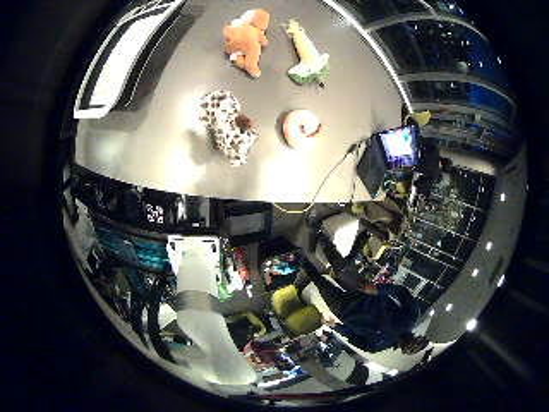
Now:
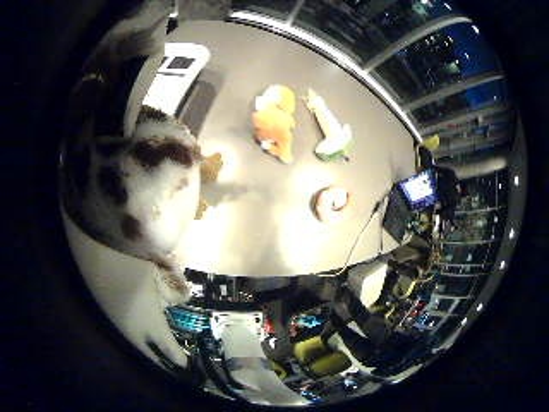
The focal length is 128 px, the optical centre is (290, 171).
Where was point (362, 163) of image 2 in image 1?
[339, 96]
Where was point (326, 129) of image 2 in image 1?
[302, 53]
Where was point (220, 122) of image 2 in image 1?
[194, 42]
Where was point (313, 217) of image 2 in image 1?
[278, 136]
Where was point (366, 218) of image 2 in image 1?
[338, 157]
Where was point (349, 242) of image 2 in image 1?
[317, 176]
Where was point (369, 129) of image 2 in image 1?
[354, 71]
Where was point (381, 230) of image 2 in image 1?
[354, 175]
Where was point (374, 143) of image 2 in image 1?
[358, 86]
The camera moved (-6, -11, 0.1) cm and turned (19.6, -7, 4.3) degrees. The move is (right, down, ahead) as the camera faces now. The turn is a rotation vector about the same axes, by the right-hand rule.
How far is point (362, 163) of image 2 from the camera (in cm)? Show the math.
In image 1: (339, 96)
Lens distortion: too large to triangulate
Depth by eye ≈ 51.0 cm
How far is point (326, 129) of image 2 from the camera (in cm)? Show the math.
In image 1: (302, 53)
Lens distortion: too large to triangulate
Depth by eye ≈ 40.3 cm
